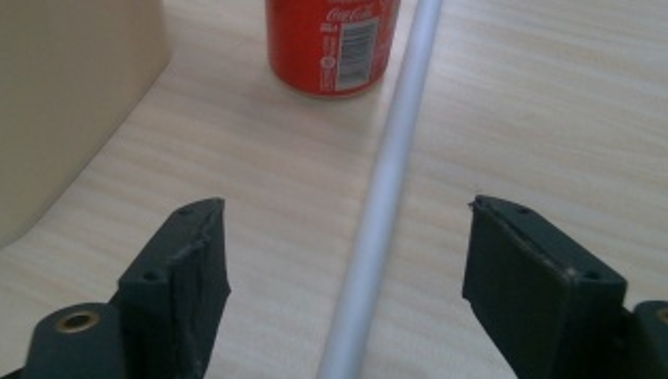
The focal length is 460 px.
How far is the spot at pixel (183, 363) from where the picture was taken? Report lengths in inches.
Depth: 2.9 in.

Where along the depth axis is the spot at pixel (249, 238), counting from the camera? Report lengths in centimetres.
Its depth is about 16.9 cm.

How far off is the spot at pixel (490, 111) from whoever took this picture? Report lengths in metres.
It's about 0.213 m away.

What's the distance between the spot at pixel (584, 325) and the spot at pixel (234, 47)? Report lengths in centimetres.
Around 19.8 cm.

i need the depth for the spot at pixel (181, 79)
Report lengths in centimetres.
That's 21.0 cm.

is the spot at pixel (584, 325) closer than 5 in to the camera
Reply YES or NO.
YES

